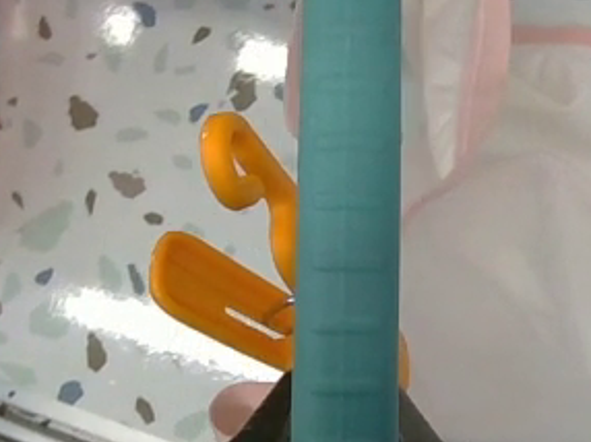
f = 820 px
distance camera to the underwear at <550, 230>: 0.323 m.
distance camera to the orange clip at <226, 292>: 0.136 m.
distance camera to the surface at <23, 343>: 0.424 m.
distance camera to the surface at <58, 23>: 0.426 m.
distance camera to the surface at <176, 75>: 0.403 m.
